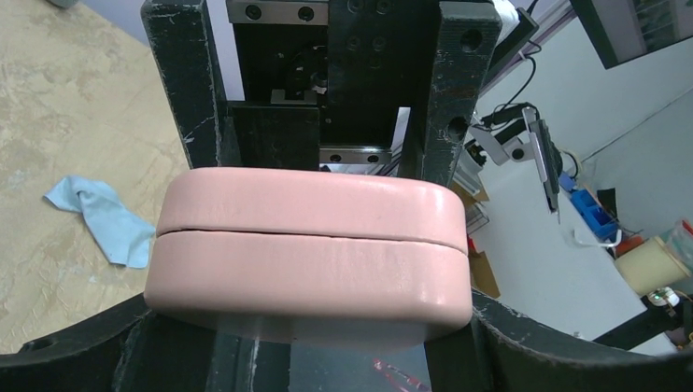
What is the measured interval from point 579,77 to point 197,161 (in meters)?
2.81

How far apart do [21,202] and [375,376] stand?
1.565ft

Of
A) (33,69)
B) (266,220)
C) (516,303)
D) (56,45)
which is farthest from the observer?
(516,303)

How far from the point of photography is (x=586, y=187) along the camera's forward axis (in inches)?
112.44

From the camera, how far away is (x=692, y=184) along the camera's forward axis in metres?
2.39

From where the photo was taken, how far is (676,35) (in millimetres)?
710

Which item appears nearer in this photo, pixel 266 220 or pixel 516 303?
pixel 266 220

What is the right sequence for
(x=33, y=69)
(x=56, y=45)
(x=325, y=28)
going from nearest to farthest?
(x=325, y=28) < (x=33, y=69) < (x=56, y=45)

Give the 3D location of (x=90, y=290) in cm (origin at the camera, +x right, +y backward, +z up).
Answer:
(-24.6, -37.7, -9.1)

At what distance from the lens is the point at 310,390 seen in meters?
0.48

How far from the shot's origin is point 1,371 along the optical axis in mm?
48

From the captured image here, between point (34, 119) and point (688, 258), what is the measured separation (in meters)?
2.65

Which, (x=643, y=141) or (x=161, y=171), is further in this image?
(x=643, y=141)

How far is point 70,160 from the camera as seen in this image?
44.5 cm

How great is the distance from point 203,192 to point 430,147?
9.9cm

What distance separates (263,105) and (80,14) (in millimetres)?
622

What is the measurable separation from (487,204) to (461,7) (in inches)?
119.74

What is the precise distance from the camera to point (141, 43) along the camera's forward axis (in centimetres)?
67.1

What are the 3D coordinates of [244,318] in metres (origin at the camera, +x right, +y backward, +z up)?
(-0.020, -0.079, -0.024)

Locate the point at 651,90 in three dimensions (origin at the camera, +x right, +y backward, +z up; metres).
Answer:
(1.980, -2.605, 0.688)

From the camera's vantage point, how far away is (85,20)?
0.61 meters

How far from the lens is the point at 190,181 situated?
0.08 m

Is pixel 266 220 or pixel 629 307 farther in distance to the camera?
pixel 629 307
